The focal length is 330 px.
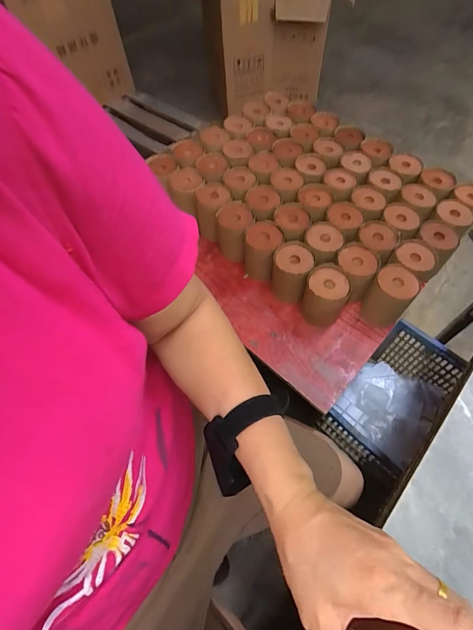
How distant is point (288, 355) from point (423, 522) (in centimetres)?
38.9

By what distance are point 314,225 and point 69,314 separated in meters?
0.608

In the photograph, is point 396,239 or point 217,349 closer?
point 217,349

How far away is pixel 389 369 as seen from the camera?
1049 millimetres

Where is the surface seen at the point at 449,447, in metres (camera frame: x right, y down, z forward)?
(0.224, 0.139, 0.344)

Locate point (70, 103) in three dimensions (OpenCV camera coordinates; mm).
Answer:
(-81, -104, 161)

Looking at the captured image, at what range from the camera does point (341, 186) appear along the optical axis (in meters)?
0.780

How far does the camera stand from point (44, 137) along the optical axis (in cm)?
15.4

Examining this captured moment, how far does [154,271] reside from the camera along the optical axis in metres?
0.236

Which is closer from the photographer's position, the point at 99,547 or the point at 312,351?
the point at 99,547

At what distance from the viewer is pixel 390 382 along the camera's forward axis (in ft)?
3.332

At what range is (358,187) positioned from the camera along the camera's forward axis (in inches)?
30.23

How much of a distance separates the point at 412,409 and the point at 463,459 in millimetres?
637

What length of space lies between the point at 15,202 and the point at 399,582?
1.003 ft

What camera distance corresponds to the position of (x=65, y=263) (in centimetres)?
18.3

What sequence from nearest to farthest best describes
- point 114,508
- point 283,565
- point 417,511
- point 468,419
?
point 283,565 → point 114,508 → point 417,511 → point 468,419

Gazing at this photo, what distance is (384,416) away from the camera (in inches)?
33.82

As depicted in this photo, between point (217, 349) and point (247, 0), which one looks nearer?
point (217, 349)

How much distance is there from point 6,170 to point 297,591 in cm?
31.0

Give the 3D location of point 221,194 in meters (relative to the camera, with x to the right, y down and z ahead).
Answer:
(-0.035, -0.280, 0.759)

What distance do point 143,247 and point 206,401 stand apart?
16.3cm

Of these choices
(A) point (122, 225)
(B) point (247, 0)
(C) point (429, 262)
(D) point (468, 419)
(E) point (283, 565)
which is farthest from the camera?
(B) point (247, 0)

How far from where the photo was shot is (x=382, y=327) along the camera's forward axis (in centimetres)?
68.2
